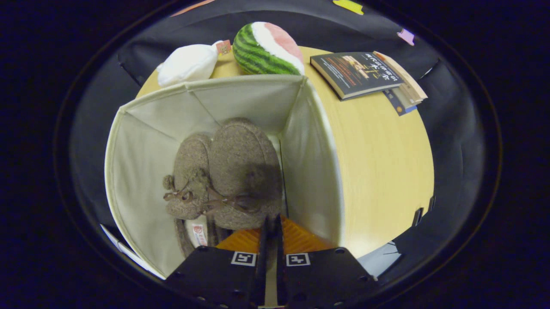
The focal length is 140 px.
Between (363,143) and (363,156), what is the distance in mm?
38

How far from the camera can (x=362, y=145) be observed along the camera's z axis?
280 mm

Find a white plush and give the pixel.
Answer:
(187, 64)

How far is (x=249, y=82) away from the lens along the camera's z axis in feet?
0.298

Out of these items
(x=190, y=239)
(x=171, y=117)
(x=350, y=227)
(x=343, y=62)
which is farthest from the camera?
(x=343, y=62)

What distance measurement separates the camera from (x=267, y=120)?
6.49 inches

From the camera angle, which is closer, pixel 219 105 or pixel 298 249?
pixel 298 249

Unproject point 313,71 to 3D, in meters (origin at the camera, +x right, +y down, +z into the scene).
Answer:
(0.099, -0.281, 0.311)

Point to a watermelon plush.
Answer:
(266, 49)

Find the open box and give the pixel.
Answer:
(142, 141)

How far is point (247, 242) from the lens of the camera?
8.6 cm

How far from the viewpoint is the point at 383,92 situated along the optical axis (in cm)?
34.1

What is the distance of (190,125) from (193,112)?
40mm

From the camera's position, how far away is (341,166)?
25.9cm

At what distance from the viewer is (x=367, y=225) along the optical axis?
23.4cm

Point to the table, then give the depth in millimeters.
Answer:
[378,163], 273 millimeters

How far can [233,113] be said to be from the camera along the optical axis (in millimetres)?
140

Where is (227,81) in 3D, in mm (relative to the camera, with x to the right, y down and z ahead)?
(-40, -68, 87)

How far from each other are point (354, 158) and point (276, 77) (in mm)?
254

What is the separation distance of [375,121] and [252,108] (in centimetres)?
35.3

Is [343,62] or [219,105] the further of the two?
[343,62]
